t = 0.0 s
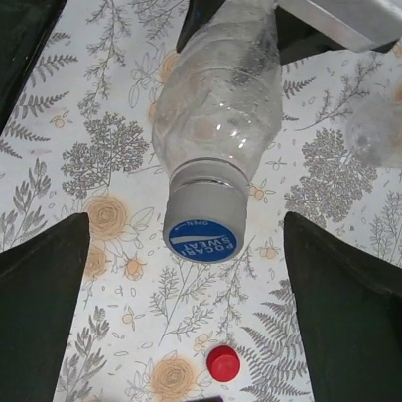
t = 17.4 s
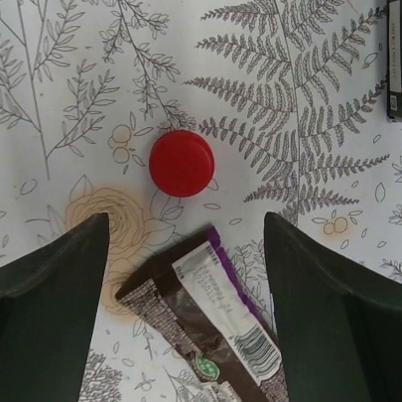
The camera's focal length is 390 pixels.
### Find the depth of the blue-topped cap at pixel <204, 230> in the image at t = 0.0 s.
Approx. 13.4 centimeters.

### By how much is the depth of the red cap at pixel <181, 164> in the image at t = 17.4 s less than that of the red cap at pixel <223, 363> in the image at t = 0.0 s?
18.7 centimeters.

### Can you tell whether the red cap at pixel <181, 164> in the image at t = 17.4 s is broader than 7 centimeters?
No.

